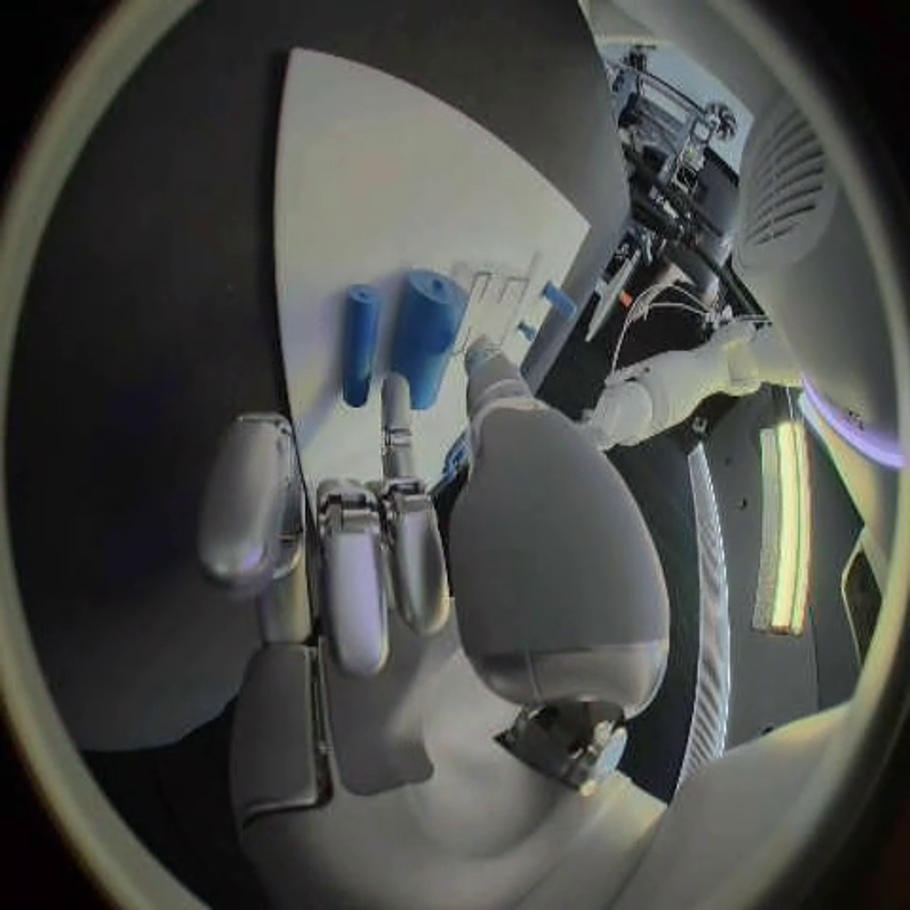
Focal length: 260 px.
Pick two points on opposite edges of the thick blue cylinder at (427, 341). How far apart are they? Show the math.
Real size ≈ 3.1 cm
Opposite edges: (395, 331), (451, 349)
Apparent size = sqrt((451 - 395)^2 + (349 - 331)^2) = 59 px
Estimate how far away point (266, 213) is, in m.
0.06
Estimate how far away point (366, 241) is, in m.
0.09
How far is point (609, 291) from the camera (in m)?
1.26
